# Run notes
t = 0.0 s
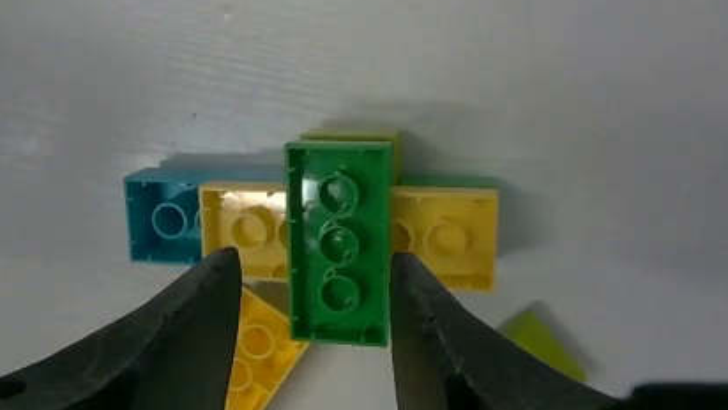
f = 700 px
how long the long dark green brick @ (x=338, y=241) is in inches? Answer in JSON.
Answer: {"value_in": 2.6}
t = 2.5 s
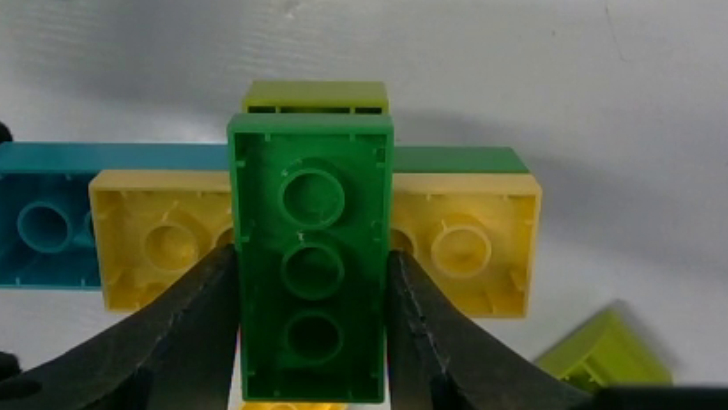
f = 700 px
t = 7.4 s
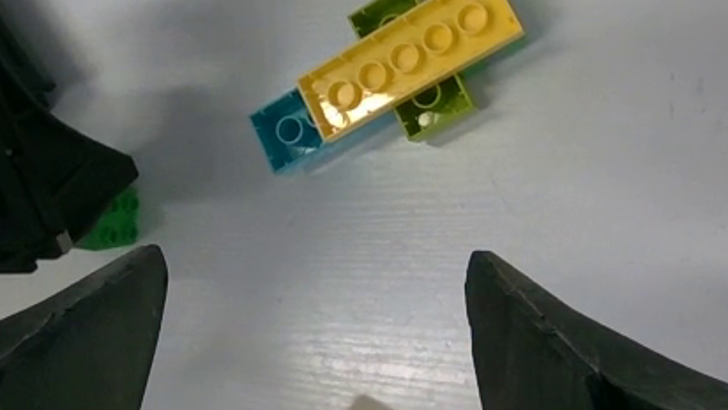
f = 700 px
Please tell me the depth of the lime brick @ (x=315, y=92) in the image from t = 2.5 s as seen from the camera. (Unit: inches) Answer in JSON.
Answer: {"value_in": 6.1}
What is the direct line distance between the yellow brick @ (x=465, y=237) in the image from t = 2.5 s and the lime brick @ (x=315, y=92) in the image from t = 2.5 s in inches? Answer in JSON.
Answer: {"value_in": 1.9}
